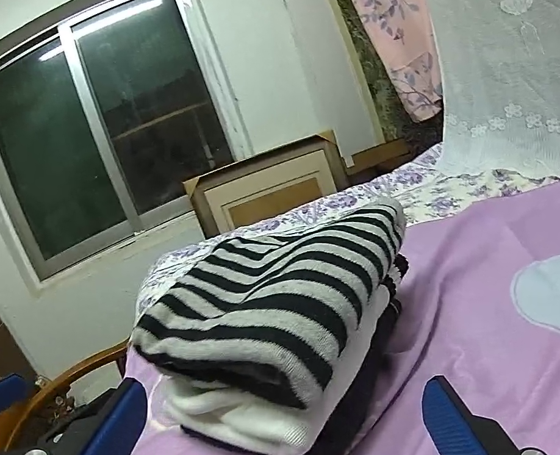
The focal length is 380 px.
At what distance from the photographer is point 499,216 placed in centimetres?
54.9

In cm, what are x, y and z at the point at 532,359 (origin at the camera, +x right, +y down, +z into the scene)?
(23.3, 11.4, 27.4)

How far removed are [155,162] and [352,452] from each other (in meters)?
1.56

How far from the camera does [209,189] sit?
1.53 m

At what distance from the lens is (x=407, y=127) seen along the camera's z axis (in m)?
1.55

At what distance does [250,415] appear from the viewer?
0.850 feet

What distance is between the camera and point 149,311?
312 millimetres

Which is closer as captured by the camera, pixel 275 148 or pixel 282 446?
pixel 282 446

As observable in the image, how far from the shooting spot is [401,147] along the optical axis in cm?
162.5

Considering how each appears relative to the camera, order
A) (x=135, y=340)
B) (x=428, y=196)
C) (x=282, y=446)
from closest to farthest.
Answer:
1. (x=282, y=446)
2. (x=135, y=340)
3. (x=428, y=196)

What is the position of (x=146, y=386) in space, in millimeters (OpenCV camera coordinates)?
(-179, 206, 445)

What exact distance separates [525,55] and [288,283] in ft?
2.62

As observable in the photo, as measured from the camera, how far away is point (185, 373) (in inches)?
11.31

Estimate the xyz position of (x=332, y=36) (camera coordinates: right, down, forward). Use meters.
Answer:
(0.219, -0.838, 1.486)

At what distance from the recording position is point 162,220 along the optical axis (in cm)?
166.1

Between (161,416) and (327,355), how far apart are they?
0.866 feet

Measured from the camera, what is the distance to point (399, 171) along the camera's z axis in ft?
3.13

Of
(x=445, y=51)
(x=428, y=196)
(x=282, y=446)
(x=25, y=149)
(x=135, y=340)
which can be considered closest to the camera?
(x=282, y=446)

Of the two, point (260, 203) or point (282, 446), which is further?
point (260, 203)

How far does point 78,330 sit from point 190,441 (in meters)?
1.49

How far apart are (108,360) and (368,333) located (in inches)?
28.94

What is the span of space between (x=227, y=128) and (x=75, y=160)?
70.2cm

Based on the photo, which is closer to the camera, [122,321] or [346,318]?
[346,318]
